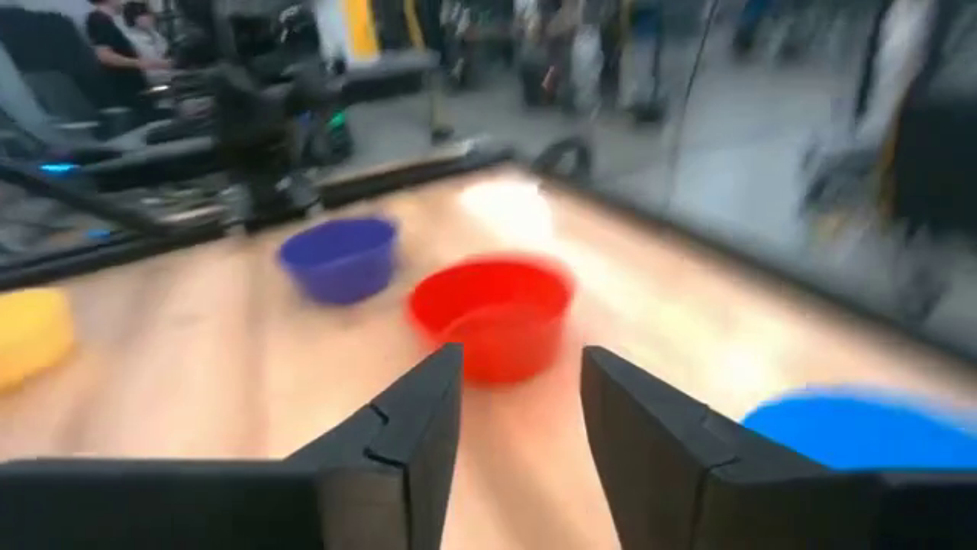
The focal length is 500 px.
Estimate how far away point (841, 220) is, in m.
2.002
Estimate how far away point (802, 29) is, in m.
3.756
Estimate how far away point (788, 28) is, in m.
3.827
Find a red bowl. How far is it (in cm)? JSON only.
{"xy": [492, 317], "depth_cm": 40.2}
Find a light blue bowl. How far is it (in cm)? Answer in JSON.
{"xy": [863, 428], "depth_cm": 23.0}
